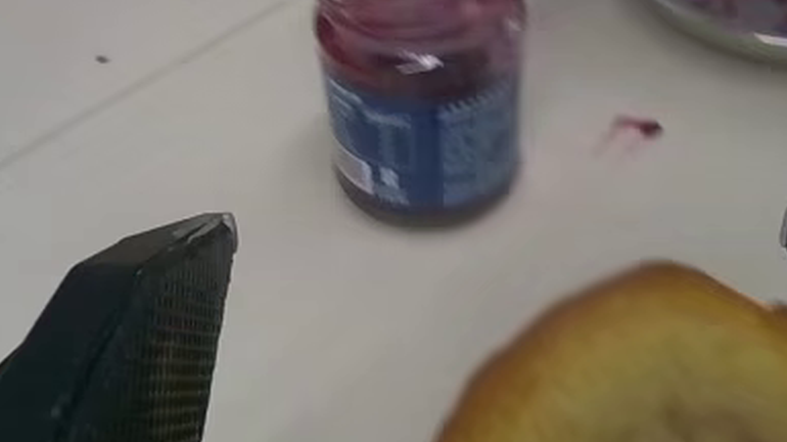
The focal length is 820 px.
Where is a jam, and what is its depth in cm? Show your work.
Location: (413, 166)
Endpoints: (323, 63), (520, 63)
Apparent span = 520 - 323 = 197 px
Real span: about 5.1 cm
Distance = focal length * real span / apparent span = 820 * 5.1 / 197 = 21.2 cm
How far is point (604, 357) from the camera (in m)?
0.187
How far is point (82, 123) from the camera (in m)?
0.284
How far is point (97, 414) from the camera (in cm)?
6.4
